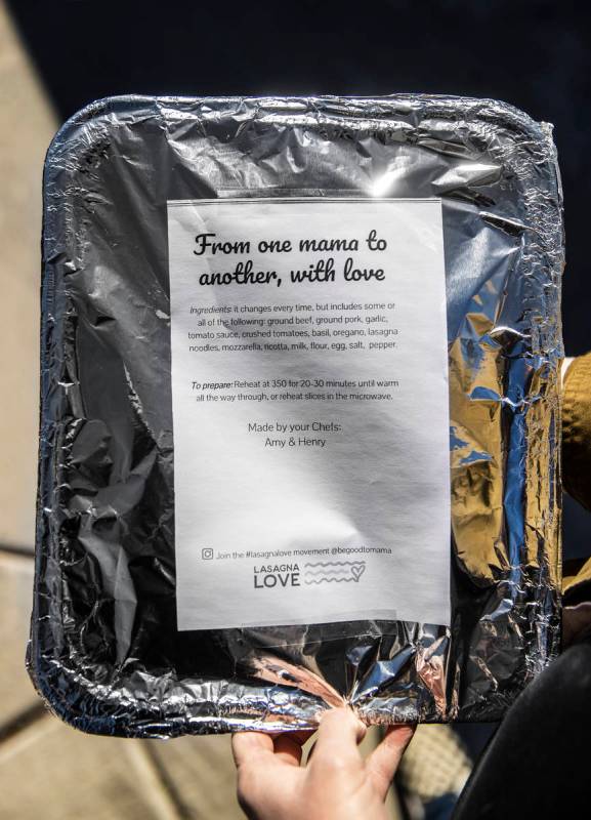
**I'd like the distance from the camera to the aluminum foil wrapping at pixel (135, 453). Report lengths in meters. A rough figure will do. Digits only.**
0.51

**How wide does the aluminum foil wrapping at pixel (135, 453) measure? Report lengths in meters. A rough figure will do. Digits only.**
0.26

